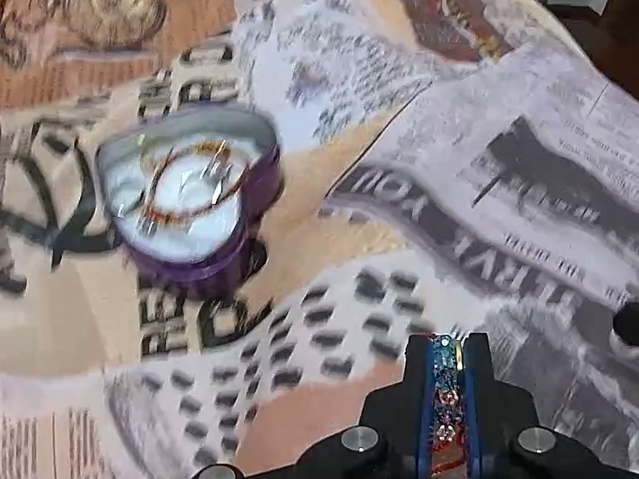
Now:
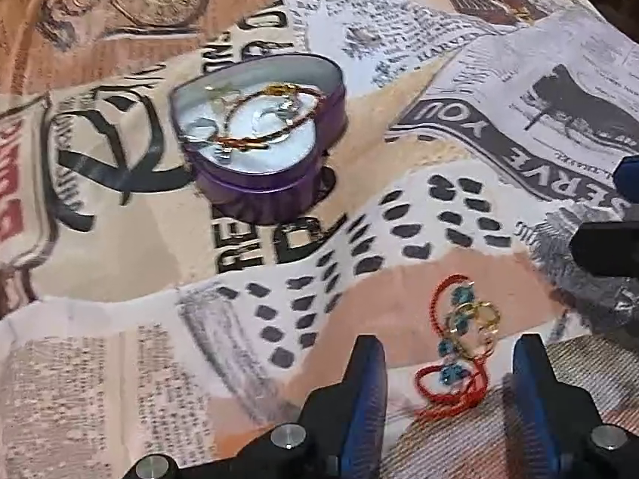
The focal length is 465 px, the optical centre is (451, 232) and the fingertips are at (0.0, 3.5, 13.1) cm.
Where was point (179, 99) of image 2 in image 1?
[105, 156]
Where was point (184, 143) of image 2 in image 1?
[108, 210]
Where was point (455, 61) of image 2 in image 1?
[402, 117]
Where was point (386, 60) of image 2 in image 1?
[331, 108]
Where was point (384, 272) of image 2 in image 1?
[301, 389]
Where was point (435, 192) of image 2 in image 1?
[362, 292]
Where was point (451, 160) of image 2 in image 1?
[382, 252]
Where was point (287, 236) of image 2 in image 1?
[213, 319]
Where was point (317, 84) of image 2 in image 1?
[250, 143]
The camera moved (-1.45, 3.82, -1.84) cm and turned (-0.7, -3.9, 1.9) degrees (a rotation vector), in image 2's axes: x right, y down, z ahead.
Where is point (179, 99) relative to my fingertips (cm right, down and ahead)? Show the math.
Match in image 1: (105, 156)
Lens distortion: too large to triangulate
Depth ≈ 21.8 cm
Right of the camera ≈ -15.1 cm
Down from the camera ≈ -7.4 cm
From the fingertips = (right, down, depth) - fingertips = (-15.1, -7.4, 21.8) - (0.0, 3.5, 13.1) = (-15.1, -10.9, 8.7) cm
Between the fingers? no
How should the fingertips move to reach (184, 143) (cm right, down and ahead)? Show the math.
Match in image 1: (108, 210)
Lens distortion: too large to triangulate
Depth ≈ 20.4 cm
Right of the camera ≈ -13.5 cm
Down from the camera ≈ -4.5 cm
From the fingertips = (right, down, depth) - fingertips = (-13.5, -4.5, 20.4) - (0.0, 3.5, 13.1) = (-13.5, -8.0, 7.3) cm
Between the fingers? no
